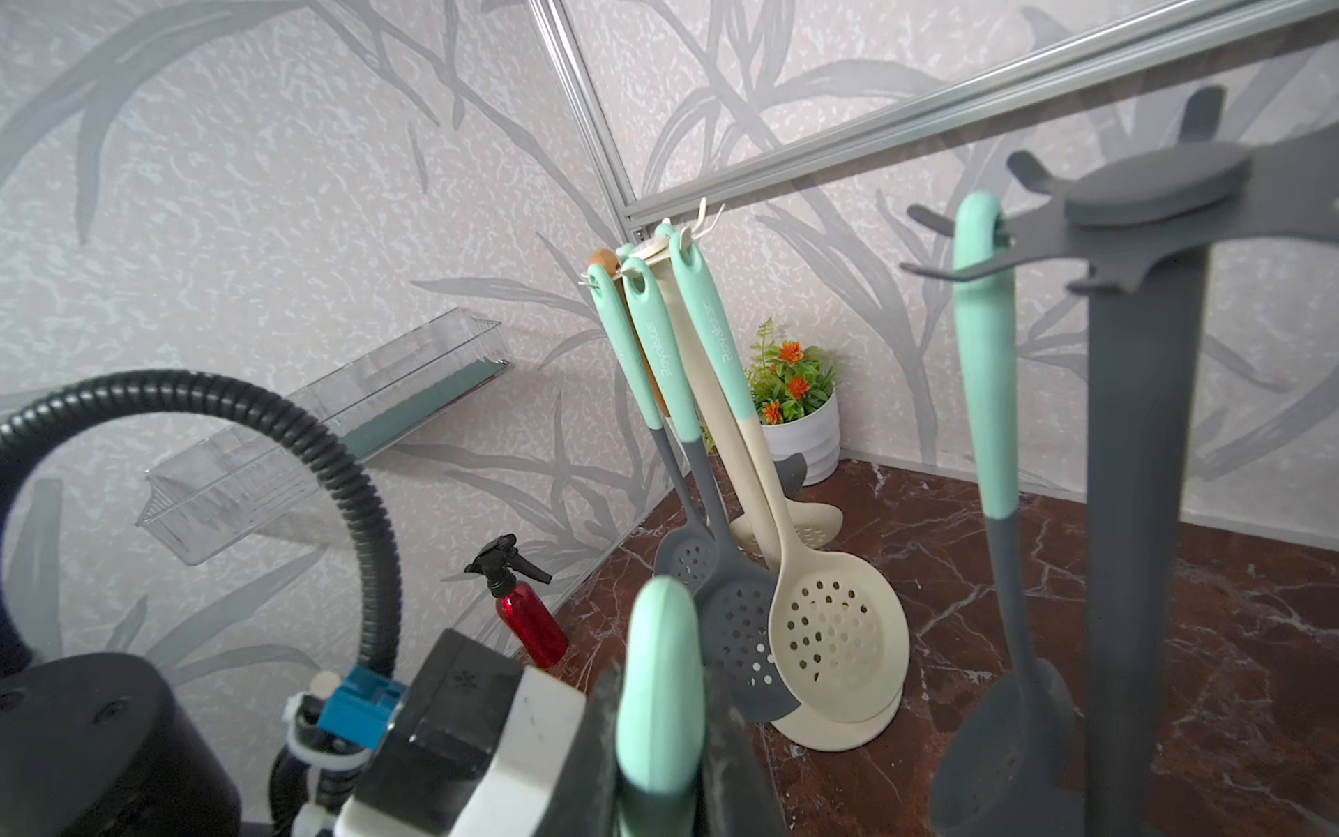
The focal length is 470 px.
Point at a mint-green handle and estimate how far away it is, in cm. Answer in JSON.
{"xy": [602, 286], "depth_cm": 27.5}
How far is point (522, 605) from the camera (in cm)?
56.9
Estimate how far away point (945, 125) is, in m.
0.39
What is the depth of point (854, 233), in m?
0.54
